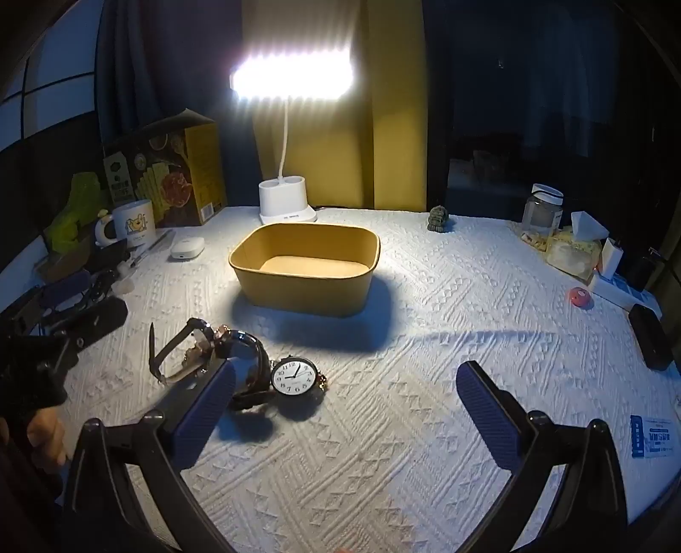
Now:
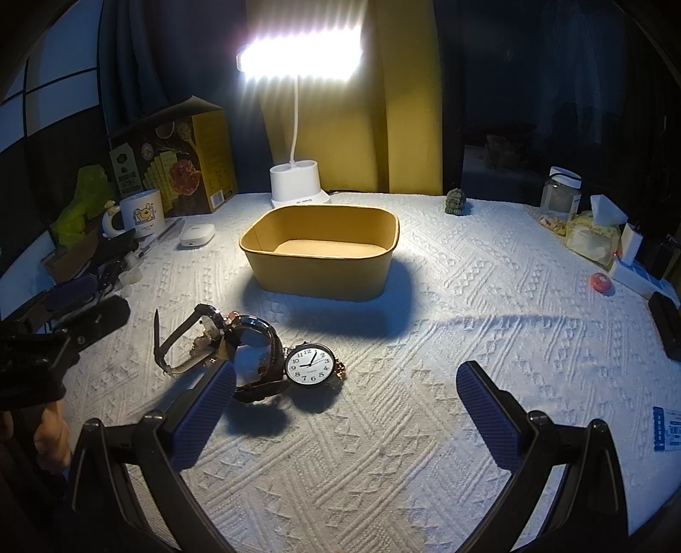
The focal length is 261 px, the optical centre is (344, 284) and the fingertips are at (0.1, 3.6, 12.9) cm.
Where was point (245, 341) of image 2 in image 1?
[234, 353]
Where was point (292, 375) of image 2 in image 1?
[277, 386]
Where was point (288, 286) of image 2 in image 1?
[274, 302]
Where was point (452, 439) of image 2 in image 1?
[426, 446]
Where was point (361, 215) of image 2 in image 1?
[345, 234]
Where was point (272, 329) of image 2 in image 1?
[259, 344]
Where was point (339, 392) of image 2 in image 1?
[321, 402]
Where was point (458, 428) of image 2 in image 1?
[431, 436]
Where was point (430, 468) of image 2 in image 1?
[405, 472]
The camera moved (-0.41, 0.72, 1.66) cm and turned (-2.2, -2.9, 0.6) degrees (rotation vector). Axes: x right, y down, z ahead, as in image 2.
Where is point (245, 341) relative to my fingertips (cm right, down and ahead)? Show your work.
Match in image 1: (234, 353)
Lens distortion: small
Without the rotation = (234, 353) rotated by (2.2, 2.9, -0.6) degrees = (251, 342)
Shift in x = 251 - 245 = 6 px, too small to triangulate
Depth by eye ~ 21.4 cm
Right of the camera ~ -8.7 cm
Down from the camera ~ 5.0 cm
Offset = (right, down, depth) - fingertips = (-8.7, 5.0, 21.4) - (0.1, 3.6, 12.9) = (-8.8, 1.4, 8.5) cm
Between the fingers? no
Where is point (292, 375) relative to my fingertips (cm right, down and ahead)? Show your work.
Match in image 1: (277, 386)
Lens distortion: small
Without the rotation = (277, 386) rotated by (2.2, 2.9, -0.6) degrees = (293, 374)
Shift in x = 293 - 292 = 1 px, too small to triangulate
Depth by eye ~ 18.1 cm
Right of the camera ~ -3.9 cm
Down from the camera ~ 6.7 cm
Offset = (right, down, depth) - fingertips = (-3.9, 6.7, 18.1) - (0.1, 3.6, 12.9) = (-4.0, 3.1, 5.2) cm
Between the fingers? no
